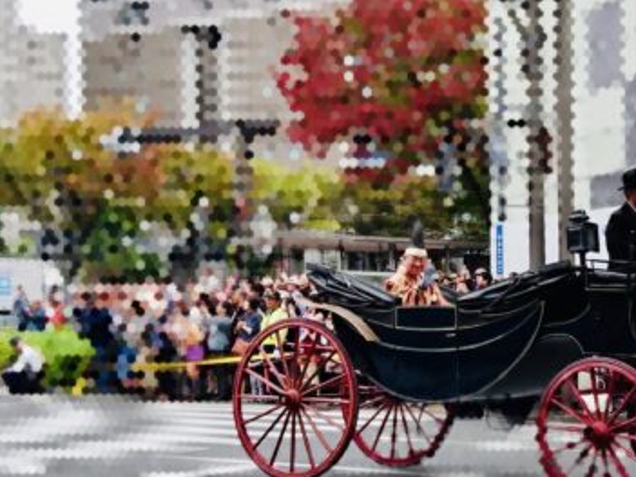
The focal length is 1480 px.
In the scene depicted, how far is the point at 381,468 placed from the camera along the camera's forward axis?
12.4 m

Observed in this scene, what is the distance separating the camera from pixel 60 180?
5723cm

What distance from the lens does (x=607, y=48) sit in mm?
34356

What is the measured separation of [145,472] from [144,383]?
35.4ft

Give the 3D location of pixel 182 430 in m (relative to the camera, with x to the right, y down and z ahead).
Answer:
(-1.52, 2.16, 16.73)

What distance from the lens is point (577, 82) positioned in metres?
35.7

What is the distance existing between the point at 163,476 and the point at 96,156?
46.0m

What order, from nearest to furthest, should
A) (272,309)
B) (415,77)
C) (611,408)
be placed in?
(611,408)
(272,309)
(415,77)

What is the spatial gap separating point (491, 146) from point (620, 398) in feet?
82.5

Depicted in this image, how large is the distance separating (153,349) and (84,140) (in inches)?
1352

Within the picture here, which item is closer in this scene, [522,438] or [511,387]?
[511,387]

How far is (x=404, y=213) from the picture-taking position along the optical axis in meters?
65.1

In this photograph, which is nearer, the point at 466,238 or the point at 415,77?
the point at 415,77

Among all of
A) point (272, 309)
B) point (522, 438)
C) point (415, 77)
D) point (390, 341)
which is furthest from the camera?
point (415, 77)

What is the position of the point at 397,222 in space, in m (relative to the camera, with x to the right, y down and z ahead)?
(3.60, -0.73, 66.62)

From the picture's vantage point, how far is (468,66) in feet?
115

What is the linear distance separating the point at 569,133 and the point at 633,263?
10.7m

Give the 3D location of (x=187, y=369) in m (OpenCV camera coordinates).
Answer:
(-2.00, 2.01, 22.93)

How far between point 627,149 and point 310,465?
72.5 feet

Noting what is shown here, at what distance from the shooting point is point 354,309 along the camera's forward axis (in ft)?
38.5

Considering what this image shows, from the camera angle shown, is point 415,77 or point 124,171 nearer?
point 415,77

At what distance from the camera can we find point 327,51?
34.1 meters

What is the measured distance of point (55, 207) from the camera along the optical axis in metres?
59.0
